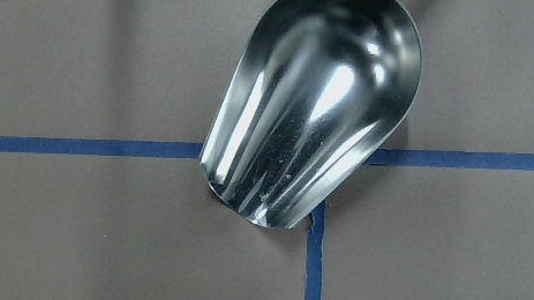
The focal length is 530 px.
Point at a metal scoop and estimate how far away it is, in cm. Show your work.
Position in the image: (314, 94)
Edge pixels: (252, 34), (409, 107)
Size in pixels = sqrt((409 - 252)**2 + (107 - 34)**2) = 173 px
True size ~ 9.7 cm
Distance from the camera = focal length * true size / size in pixels = 530 * 9.7 / 173 = 29.7 cm
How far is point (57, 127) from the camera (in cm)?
34.6
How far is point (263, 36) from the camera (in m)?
0.30
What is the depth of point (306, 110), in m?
0.31
